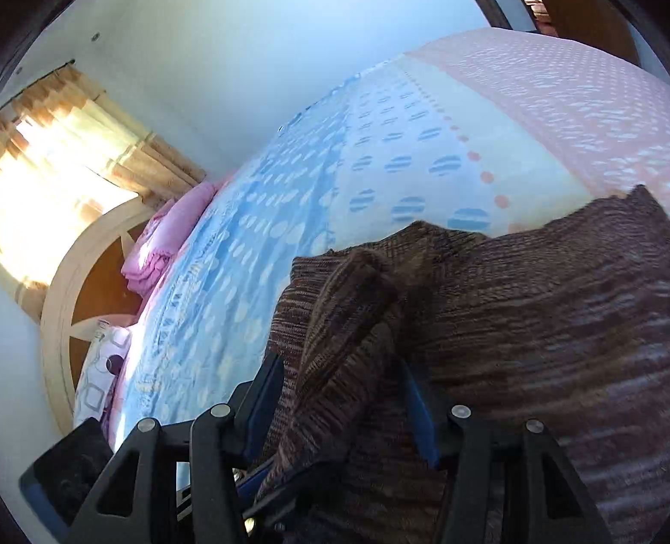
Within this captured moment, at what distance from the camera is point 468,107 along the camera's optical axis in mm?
240

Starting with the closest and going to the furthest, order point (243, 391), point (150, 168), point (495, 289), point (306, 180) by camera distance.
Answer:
1. point (243, 391)
2. point (495, 289)
3. point (306, 180)
4. point (150, 168)

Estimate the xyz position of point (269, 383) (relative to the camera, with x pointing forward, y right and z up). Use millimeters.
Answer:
(90, -25, -41)

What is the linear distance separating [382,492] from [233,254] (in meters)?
0.425

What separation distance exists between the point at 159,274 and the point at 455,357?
1.255m

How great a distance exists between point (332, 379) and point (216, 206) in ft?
3.169

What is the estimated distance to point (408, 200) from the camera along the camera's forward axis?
20.9cm

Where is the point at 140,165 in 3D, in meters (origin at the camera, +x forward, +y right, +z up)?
(1.262, -1.256, 0.714)

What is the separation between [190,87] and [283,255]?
7.768ft

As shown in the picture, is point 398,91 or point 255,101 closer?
point 398,91

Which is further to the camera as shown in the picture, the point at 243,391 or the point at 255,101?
the point at 255,101

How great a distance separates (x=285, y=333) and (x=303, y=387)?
0.064 m

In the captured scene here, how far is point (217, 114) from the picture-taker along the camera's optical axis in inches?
72.06

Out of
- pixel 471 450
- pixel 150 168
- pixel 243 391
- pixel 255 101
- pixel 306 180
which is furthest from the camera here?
pixel 255 101

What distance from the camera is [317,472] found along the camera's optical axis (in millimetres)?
86

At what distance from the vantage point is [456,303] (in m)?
0.124

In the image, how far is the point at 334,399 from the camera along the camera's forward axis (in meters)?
0.089

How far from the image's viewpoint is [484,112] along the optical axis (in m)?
0.218

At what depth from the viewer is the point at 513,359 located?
91mm

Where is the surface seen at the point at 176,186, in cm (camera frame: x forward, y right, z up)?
(147.2, -105.5, 59.0)

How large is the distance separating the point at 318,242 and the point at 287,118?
207.3 cm

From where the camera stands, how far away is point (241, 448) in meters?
0.058

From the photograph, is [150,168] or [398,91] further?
[150,168]
